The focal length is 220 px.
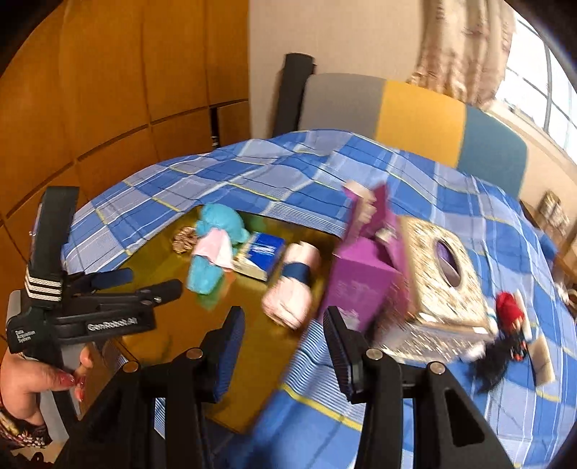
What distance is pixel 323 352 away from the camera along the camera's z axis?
9.62 inches

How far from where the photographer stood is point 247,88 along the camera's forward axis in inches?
46.62

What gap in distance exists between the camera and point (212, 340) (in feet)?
0.289

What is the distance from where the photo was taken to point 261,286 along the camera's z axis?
314mm

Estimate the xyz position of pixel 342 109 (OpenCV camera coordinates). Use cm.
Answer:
(27.2, -65.3, 83.6)

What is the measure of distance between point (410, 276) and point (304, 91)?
1140mm

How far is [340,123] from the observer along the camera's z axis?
34.34 inches

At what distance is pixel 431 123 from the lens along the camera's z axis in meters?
0.661

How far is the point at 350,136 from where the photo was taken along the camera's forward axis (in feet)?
2.236

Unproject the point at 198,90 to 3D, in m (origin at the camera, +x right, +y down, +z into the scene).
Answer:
(-0.449, -0.857, 0.882)

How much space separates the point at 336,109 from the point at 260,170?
56.7cm

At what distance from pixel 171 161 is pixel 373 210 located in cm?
85.0

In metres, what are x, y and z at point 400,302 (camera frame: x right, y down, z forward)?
(0.115, 0.049, 0.192)

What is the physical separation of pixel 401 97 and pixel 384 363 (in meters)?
1.047

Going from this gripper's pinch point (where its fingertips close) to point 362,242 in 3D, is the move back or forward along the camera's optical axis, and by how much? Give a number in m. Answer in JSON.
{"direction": "forward", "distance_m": 0.068}

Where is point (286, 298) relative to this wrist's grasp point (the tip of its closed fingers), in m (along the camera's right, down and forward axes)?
(0.002, 0.016, 0.117)

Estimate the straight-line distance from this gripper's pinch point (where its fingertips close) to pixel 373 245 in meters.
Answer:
0.114

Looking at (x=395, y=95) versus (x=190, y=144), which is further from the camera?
(x=190, y=144)

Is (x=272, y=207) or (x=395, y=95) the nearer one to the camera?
(x=272, y=207)

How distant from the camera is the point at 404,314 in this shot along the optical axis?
0.180 metres

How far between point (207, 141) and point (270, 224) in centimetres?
105.1

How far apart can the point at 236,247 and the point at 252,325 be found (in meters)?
0.142

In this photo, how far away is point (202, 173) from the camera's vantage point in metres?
0.641

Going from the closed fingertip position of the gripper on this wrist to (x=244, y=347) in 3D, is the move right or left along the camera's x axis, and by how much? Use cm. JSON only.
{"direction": "left", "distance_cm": 4.8}

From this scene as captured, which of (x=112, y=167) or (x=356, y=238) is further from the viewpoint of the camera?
(x=112, y=167)

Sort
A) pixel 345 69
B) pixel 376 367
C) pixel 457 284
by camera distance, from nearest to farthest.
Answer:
1. pixel 376 367
2. pixel 457 284
3. pixel 345 69

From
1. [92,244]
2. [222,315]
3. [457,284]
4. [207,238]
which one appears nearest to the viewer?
[457,284]
